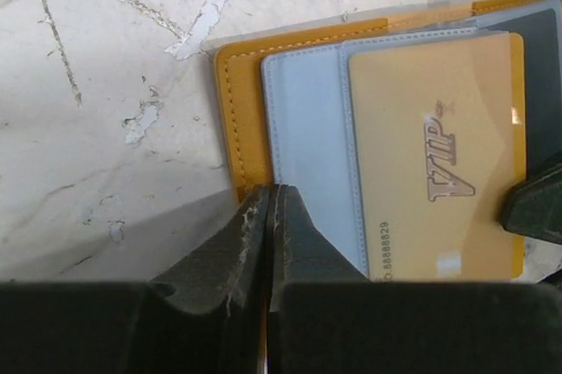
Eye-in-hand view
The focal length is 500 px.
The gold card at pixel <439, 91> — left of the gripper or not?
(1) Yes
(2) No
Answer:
2
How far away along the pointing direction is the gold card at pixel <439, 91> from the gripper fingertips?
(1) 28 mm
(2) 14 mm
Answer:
1
